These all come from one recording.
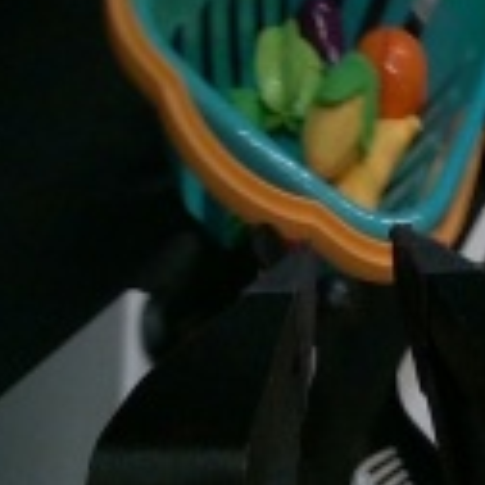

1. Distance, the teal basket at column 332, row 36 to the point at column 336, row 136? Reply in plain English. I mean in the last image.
The teal basket at column 332, row 36 and the point at column 336, row 136 are 13.6 centimeters apart.
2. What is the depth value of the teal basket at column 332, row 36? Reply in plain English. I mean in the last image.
Looking through the camera, the teal basket at column 332, row 36 is about 52.4 centimeters away.
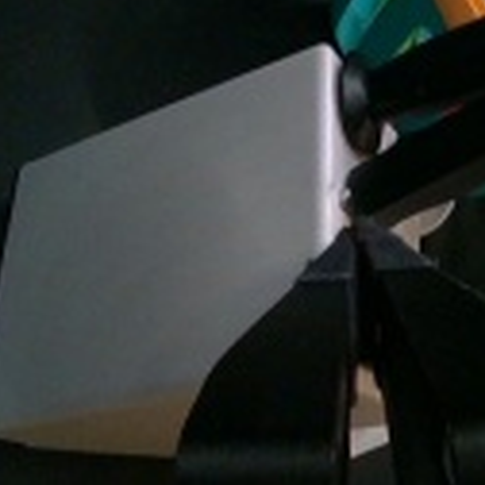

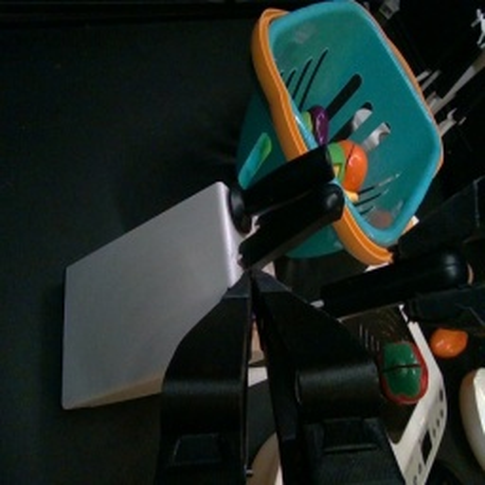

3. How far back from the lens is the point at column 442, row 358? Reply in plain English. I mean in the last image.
The point at column 442, row 358 has a depth from the camera of 46.1 centimeters.
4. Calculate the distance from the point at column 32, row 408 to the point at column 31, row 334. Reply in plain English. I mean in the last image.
In the real scene, the point at column 32, row 408 and the point at column 31, row 334 are separated by 4.1 centimeters, point to point.
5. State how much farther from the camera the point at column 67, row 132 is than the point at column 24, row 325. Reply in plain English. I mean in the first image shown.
Along the optical axis, the point at column 67, row 132 lies beyond the point at column 24, row 325 by 6.5 centimeters.
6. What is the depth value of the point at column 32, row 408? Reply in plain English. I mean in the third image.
The point at column 32, row 408 sits 21.6 centimeters from the camera.
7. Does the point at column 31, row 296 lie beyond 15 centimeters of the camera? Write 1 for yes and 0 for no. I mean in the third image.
1
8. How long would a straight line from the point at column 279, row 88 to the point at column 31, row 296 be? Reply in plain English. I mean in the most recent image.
Going straight from the point at column 279, row 88 to the point at column 31, row 296 covers 23.8 centimeters.
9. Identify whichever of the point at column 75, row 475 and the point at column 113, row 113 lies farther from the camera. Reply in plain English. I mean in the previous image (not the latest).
Between the point at column 75, row 475 and the point at column 113, row 113, the greater distance from the camera belongs to the point at column 113, row 113.
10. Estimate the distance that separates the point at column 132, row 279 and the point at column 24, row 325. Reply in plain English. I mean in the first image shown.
The real-world distance between the point at column 132, row 279 and the point at column 24, row 325 is approximately 6.5 centimeters.
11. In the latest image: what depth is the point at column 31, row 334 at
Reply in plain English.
The distance from the camera to the point at column 31, row 334 is 22.9 centimeters.
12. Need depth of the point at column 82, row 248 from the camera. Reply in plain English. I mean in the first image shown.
The z-distance from the camera to the point at column 82, row 248 is 41.3 centimeters.
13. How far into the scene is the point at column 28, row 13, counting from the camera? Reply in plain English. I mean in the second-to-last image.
In camera coordinates, the point at column 28, row 13 has a depth of 30.7 centimeters.
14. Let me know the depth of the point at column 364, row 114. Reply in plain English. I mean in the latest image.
The point at column 364, row 114 is at a depth of 49.6 centimeters.
